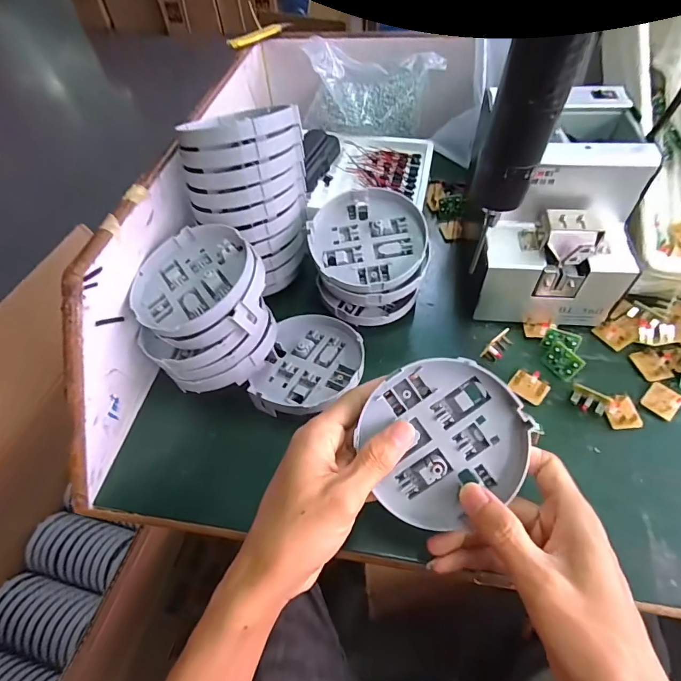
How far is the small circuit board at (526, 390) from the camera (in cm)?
37.2
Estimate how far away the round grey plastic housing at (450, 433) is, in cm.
26.9
